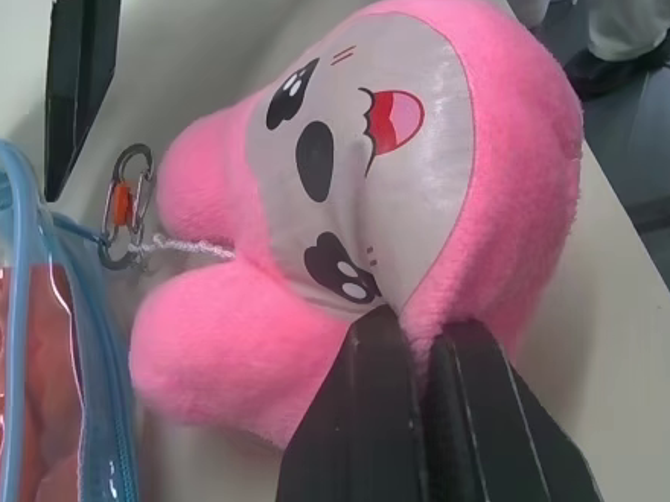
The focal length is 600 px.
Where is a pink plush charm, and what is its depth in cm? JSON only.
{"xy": [402, 174], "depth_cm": 8.8}
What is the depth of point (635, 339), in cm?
13.6
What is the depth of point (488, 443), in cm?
6.4
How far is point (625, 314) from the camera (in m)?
0.140
